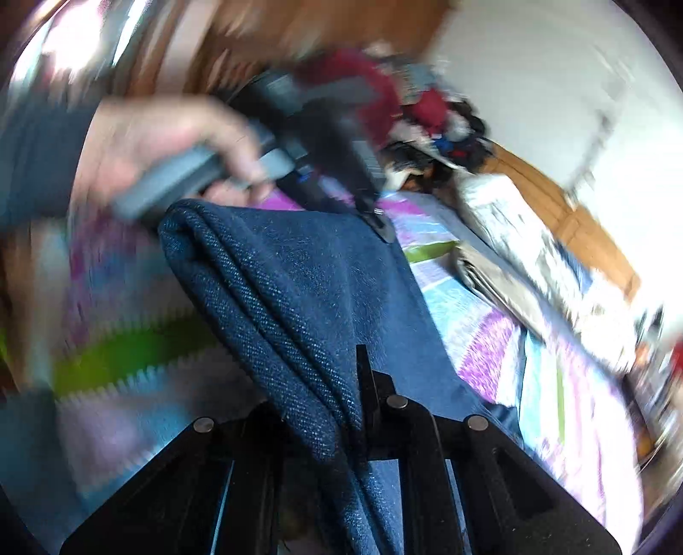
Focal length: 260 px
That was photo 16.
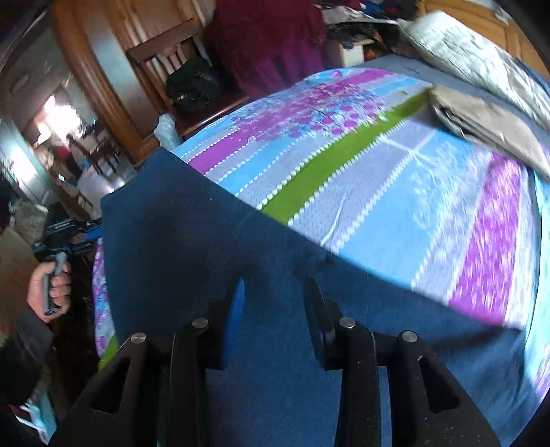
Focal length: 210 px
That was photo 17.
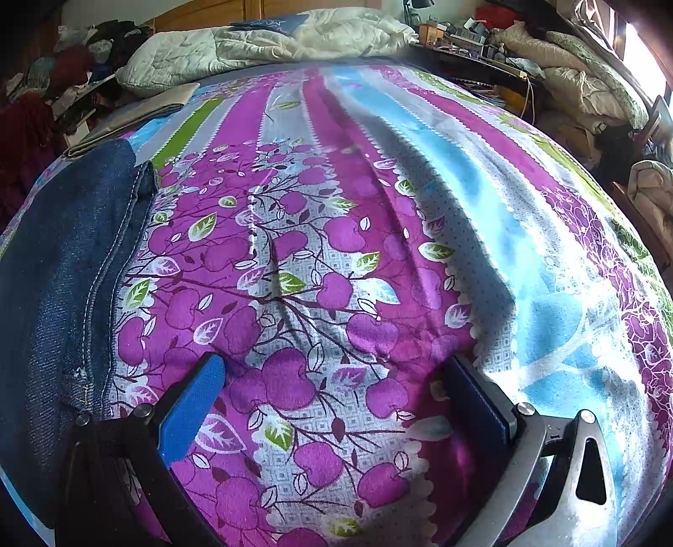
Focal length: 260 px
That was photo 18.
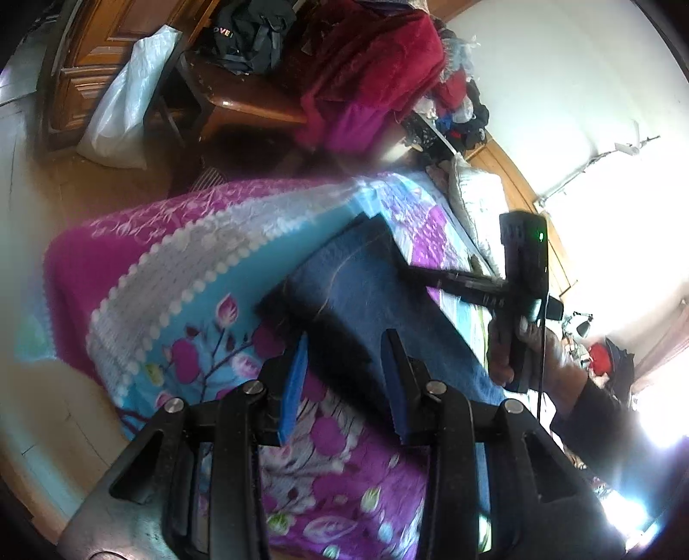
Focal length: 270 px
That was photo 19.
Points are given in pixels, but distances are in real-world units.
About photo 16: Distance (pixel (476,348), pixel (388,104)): 1.02 m
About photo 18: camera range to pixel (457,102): 0.33 m
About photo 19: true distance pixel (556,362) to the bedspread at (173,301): 0.36 m
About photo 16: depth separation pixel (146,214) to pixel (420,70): 0.89 m
